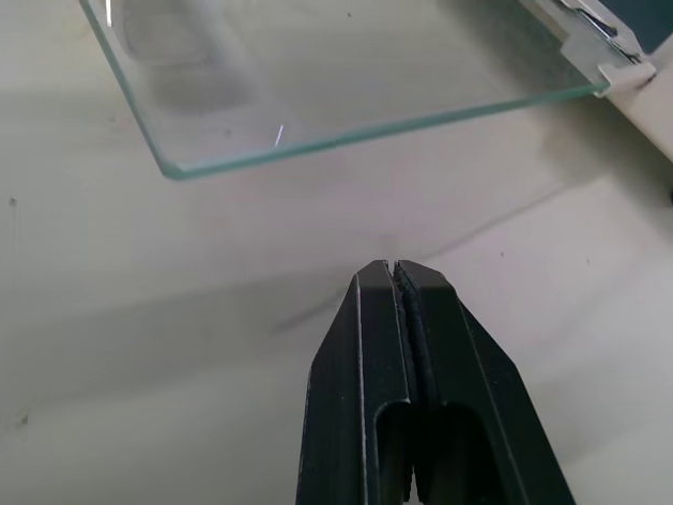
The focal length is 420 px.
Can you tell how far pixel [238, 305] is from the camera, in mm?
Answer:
99 millimeters
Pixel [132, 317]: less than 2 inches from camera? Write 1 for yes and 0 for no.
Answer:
0
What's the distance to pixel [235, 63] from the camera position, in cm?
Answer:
13.4 centimeters
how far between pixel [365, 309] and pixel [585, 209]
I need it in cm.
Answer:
10.8 centimeters
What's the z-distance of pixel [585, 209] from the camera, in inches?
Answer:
5.6 inches
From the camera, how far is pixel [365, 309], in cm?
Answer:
7.3 centimeters
